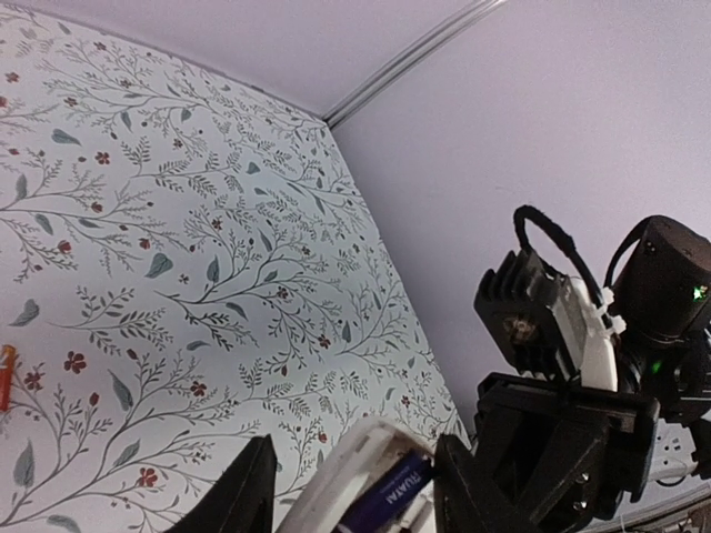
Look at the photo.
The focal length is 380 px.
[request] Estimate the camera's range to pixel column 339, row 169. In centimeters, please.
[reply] 70.4 centimeters.
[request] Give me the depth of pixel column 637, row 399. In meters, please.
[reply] It's roughly 0.131 meters from the lens.
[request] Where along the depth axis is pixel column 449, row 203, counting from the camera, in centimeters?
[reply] Estimated at 69.1 centimeters.
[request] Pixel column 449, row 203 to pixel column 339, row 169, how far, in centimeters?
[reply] approx 21.7 centimeters
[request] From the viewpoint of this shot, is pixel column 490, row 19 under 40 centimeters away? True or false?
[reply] false
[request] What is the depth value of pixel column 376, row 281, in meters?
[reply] 0.603 meters from the camera.
